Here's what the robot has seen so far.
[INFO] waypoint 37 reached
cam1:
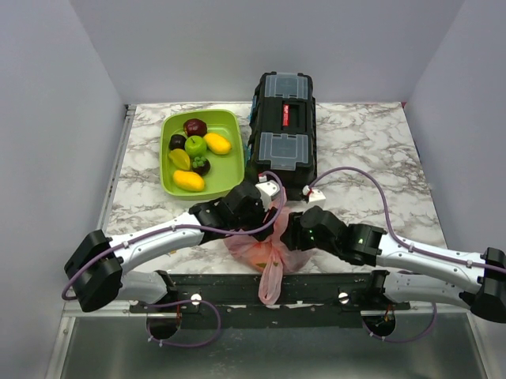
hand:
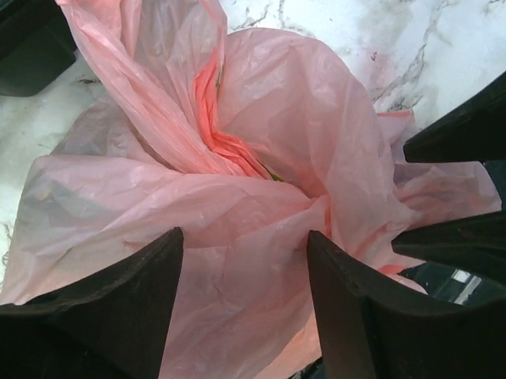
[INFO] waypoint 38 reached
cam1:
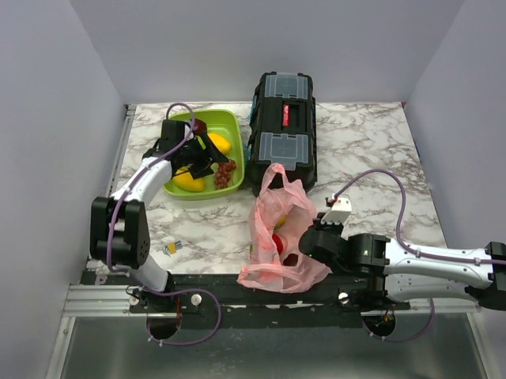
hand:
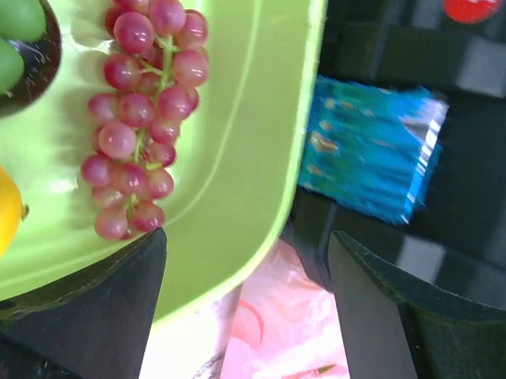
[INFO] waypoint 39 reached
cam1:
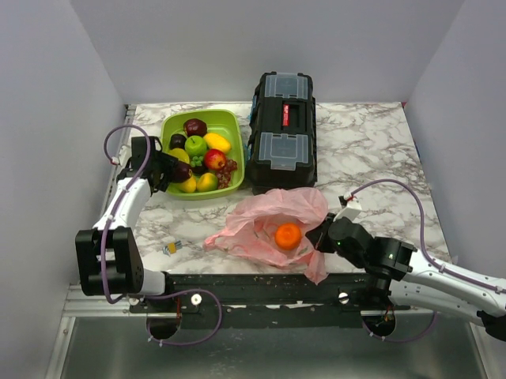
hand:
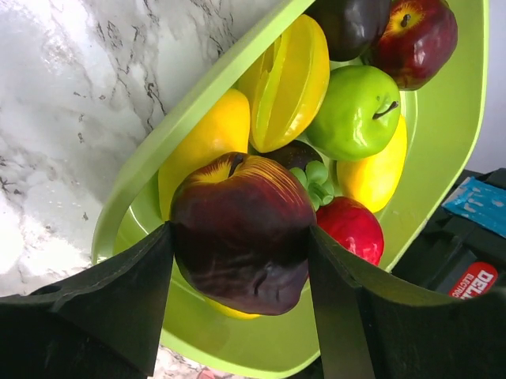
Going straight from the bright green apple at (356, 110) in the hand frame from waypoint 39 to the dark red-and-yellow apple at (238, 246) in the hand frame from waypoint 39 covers one hundred fifty millimetres.
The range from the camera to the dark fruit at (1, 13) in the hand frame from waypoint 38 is one hundred eighteen millimetres.
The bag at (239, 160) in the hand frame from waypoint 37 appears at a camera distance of one hundred fifty-seven millimetres.
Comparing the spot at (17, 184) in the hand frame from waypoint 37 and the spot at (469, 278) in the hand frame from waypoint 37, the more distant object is the spot at (469, 278) in the hand frame from waypoint 37.
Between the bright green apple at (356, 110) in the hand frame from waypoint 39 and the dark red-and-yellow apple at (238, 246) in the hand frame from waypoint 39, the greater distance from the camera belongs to the bright green apple.
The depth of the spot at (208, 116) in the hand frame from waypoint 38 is two hundred forty-four millimetres.
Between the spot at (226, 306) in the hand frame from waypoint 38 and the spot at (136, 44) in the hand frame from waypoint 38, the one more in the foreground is the spot at (136, 44) in the hand frame from waypoint 38.
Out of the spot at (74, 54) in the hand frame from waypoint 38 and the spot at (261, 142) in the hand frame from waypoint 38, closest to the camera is the spot at (74, 54) in the hand frame from waypoint 38.
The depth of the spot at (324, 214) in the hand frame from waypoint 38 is two hundred twelve millimetres.
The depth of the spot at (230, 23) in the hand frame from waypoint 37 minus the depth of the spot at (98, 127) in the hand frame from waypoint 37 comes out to eighty-one millimetres.
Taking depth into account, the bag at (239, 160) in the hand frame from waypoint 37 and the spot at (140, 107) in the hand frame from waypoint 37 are forty-nine millimetres apart.
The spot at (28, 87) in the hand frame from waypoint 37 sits two hundred two millimetres from the camera.
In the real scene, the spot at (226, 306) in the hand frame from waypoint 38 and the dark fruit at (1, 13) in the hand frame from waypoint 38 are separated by two hundred eighty-six millimetres, point to point.
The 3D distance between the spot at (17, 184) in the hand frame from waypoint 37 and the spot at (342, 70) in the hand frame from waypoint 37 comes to two hundred fourteen millimetres.
